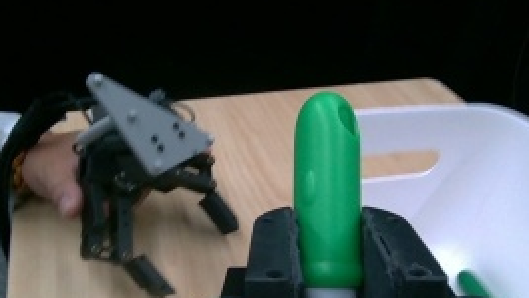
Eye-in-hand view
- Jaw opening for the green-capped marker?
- ~1.7 centimeters
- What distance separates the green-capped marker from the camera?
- ~10.2 centimeters
